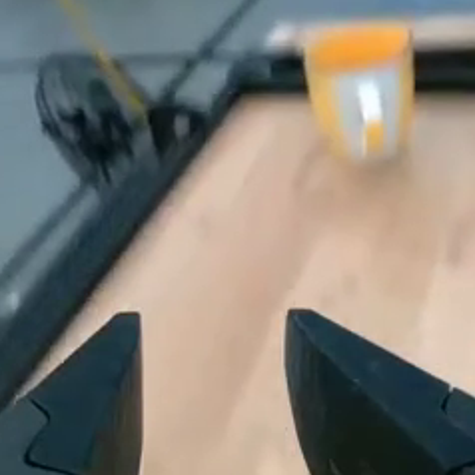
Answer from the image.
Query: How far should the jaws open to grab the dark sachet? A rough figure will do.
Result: not in view
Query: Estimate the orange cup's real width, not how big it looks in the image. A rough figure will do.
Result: approximately 8 centimetres
